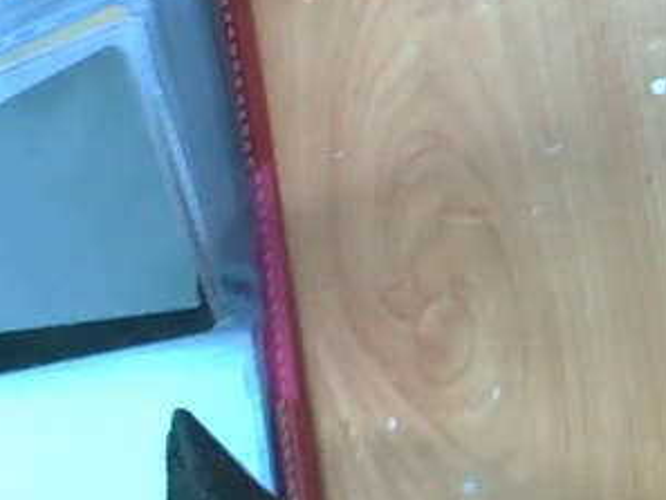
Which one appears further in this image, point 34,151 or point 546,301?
point 34,151

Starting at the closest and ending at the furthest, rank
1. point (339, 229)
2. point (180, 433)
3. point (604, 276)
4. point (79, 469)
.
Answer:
point (180, 433) → point (604, 276) → point (339, 229) → point (79, 469)

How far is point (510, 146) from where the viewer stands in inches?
6.35

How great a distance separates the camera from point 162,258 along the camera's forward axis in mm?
174

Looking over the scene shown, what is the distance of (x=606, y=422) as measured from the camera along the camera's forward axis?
0.158 m

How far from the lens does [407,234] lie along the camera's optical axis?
17.1cm

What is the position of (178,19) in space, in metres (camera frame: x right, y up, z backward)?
(-0.027, 0.041, -0.171)

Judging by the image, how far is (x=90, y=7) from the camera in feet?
0.560

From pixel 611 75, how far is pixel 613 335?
0.123 ft

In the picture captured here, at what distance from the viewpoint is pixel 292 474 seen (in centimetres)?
18.1

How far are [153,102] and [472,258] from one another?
0.194 feet

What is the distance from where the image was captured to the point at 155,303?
178 mm

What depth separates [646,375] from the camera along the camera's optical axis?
15.4cm

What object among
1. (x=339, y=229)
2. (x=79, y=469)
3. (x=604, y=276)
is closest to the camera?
(x=604, y=276)

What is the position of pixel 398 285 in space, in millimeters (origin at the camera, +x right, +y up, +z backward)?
(10, -6, -173)

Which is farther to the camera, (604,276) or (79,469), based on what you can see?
(79,469)

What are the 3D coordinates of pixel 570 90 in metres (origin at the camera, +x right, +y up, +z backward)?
(0.033, 0.023, -0.156)

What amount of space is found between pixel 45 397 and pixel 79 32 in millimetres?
79

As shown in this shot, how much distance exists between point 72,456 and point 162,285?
50 mm

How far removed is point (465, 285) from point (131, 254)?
0.059 m

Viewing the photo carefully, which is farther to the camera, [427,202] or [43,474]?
[43,474]

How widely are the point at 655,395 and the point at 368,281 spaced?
0.048 meters

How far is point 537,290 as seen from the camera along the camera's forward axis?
16.1 cm
